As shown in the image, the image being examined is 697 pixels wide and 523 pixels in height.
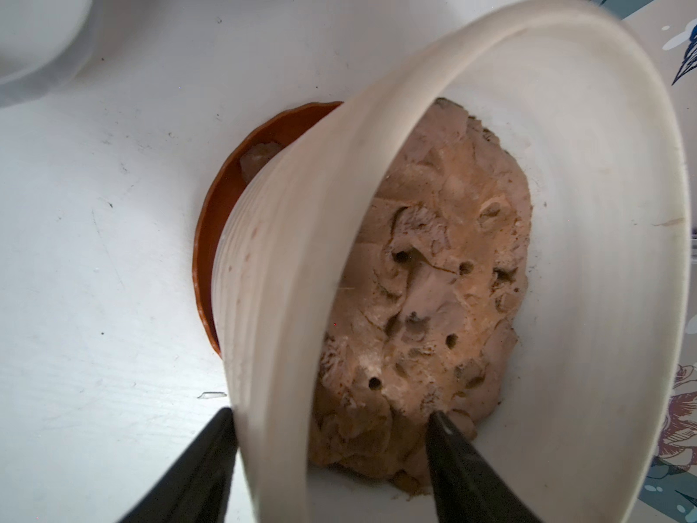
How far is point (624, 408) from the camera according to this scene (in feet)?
0.484

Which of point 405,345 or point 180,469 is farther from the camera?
point 405,345

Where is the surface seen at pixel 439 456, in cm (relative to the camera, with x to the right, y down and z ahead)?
(2.7, 5.4, 8.9)

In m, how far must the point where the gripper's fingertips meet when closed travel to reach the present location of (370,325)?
0.043

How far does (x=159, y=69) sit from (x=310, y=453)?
213mm

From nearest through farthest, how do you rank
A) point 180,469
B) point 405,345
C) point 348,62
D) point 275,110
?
point 180,469
point 405,345
point 275,110
point 348,62

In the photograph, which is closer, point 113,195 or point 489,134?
point 489,134

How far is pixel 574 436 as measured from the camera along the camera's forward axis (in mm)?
153

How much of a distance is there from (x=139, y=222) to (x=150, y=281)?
36 millimetres

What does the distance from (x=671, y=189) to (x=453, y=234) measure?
0.082m

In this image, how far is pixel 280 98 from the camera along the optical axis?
20.8cm

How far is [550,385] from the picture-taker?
167 mm

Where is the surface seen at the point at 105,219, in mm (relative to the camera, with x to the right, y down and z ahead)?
(-144, -23, 166)

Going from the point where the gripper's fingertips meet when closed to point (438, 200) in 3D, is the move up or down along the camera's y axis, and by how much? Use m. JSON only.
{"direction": "up", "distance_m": 0.075}

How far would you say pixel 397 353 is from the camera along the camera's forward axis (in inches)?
5.36

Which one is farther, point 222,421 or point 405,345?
point 405,345

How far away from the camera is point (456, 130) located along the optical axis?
13.0cm

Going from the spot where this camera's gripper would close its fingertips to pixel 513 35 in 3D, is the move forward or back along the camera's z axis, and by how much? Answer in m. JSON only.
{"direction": "back", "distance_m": 0.026}

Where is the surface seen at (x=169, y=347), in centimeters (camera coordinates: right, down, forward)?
(-12.0, 5.4, 19.2)

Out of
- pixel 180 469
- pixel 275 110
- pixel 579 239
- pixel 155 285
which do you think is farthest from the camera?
pixel 275 110

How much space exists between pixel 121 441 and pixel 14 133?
7.01 inches

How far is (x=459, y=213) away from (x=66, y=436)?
0.254m

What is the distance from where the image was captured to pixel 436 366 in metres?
0.147

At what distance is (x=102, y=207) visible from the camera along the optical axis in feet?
0.541

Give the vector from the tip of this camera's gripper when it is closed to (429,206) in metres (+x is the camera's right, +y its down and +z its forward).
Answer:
(0.041, -0.072, 0.038)

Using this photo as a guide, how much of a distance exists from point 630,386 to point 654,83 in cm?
12.6

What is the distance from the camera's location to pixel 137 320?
0.181m
